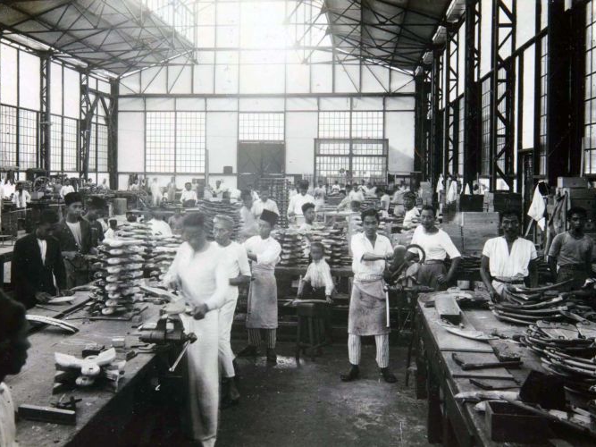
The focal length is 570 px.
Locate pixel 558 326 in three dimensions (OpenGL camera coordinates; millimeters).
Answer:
(1968, -781, -4310)

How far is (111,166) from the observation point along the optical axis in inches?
1109

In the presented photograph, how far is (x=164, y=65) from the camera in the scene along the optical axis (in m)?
27.4

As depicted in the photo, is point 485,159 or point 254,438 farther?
point 485,159

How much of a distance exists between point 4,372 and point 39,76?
23.5 meters

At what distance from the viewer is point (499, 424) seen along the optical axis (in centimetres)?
260

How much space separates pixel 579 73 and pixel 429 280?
4531mm

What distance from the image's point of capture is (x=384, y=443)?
4.99 m

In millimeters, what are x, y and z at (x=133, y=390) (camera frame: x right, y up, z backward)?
(-1043, -1057, -3631)

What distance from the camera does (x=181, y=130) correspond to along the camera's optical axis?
27.8 metres

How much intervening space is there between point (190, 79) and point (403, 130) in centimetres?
1041

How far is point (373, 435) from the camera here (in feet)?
16.9

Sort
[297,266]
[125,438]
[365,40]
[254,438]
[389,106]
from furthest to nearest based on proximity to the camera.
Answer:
[389,106] → [365,40] → [297,266] → [254,438] → [125,438]

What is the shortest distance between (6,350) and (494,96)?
12078 millimetres

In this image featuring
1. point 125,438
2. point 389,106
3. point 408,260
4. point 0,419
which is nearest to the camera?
point 0,419

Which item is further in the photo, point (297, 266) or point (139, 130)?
point (139, 130)

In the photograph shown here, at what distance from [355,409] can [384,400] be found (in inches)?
16.7

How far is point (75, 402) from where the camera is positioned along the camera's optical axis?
307 cm

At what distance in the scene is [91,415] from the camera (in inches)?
118

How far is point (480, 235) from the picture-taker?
9307 mm

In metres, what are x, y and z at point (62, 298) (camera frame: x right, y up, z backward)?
(-2.32, -0.73, -5.64)

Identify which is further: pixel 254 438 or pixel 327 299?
pixel 327 299

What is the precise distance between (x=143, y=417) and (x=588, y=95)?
829 centimetres
